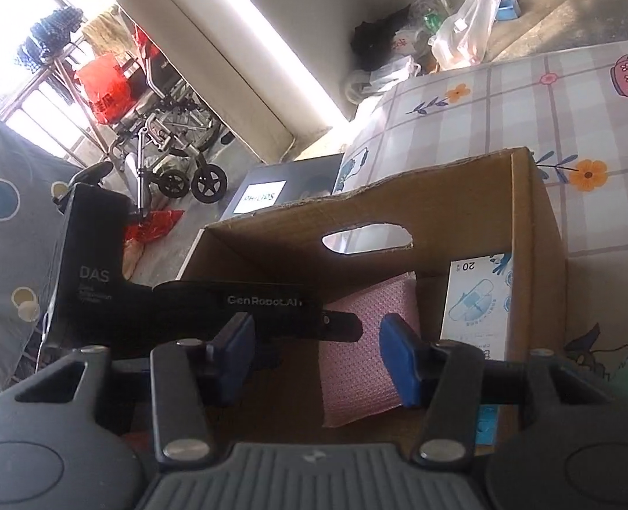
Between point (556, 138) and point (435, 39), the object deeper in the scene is point (435, 39).
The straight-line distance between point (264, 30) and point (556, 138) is 1.27 m.
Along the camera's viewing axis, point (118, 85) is 1.81 m out.
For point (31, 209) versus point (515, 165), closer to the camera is point (515, 165).
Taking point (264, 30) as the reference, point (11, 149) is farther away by 0.51 m.
